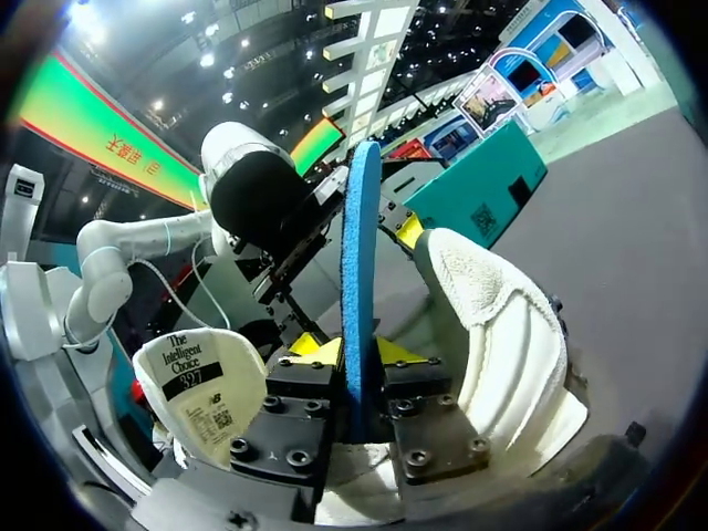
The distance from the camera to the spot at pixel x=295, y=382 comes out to 0.07 m.
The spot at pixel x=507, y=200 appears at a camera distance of 0.34 m.
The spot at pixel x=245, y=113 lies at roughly 4.75 m from the camera.
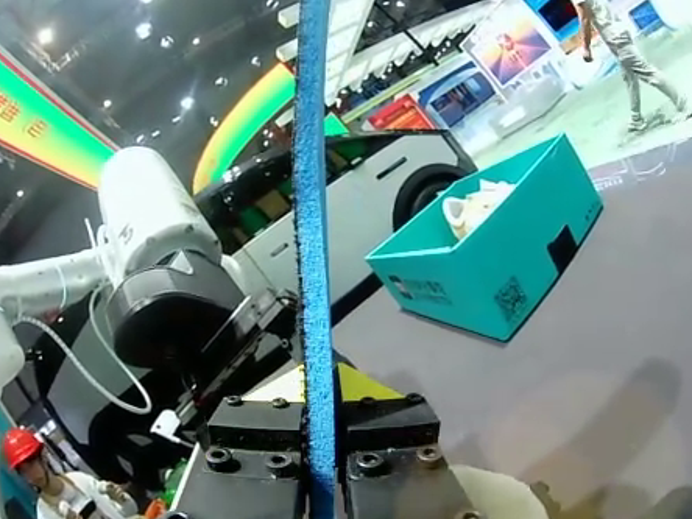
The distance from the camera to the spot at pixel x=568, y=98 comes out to 4.36 m.
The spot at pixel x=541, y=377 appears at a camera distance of 0.27 m.
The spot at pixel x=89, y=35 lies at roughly 3.10 m from the camera.
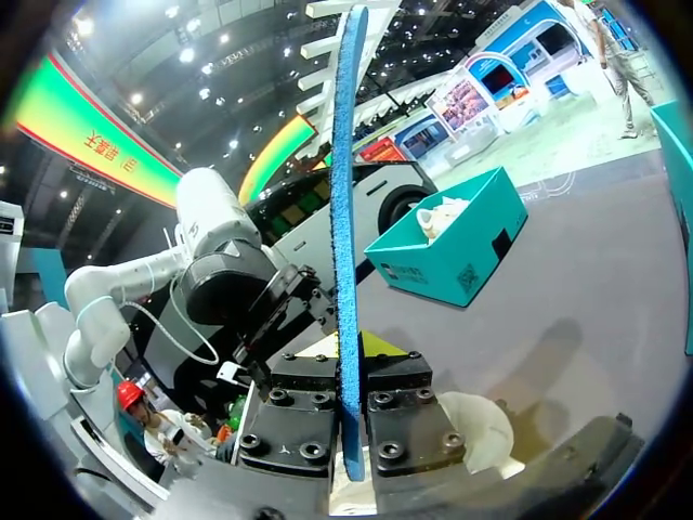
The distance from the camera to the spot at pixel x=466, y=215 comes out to 0.37 m.
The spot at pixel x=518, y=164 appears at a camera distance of 2.80 m.
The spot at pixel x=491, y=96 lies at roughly 4.15 m from the camera.
